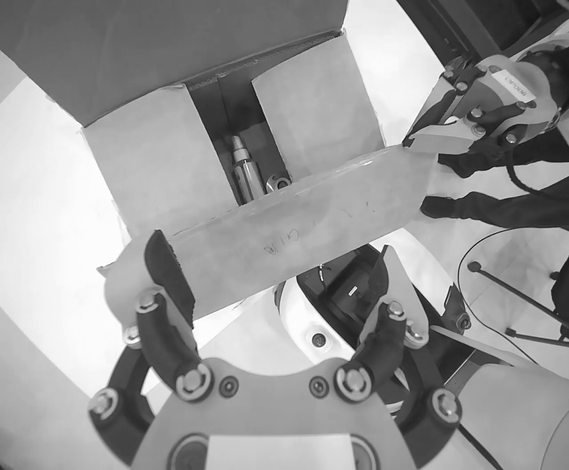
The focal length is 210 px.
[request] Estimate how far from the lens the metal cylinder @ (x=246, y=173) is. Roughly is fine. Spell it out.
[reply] Thirty-three centimetres.
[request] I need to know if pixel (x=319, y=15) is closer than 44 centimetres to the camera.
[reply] Yep.
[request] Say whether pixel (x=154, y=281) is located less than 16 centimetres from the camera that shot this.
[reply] Yep.
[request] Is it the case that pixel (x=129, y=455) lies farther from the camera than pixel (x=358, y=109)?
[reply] Nope.
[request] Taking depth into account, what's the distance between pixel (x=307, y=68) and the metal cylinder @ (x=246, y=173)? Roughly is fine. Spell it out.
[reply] Sixteen centimetres.
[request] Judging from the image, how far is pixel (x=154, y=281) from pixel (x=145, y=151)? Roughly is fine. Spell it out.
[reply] Twenty centimetres.
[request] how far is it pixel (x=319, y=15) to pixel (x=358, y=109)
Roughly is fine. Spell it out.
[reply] Ten centimetres.
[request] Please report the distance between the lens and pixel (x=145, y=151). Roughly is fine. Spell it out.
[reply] Twenty-two centimetres.
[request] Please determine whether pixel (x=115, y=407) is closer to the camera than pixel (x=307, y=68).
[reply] Yep.
